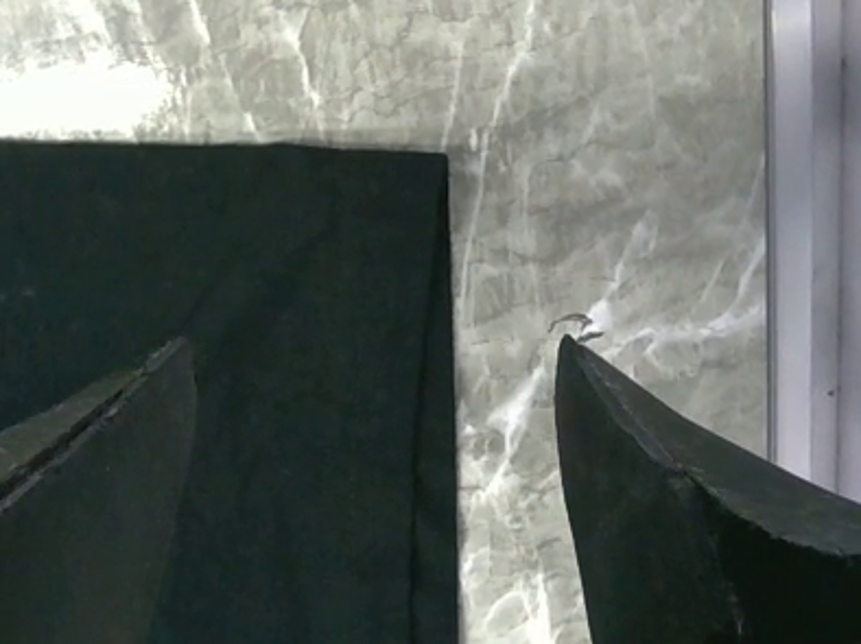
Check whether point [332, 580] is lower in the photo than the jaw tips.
yes
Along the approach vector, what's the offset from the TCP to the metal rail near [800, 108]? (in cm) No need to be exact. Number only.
7
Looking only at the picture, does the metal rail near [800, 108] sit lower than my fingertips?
no
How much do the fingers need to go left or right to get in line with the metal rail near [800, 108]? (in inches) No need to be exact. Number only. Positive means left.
-4
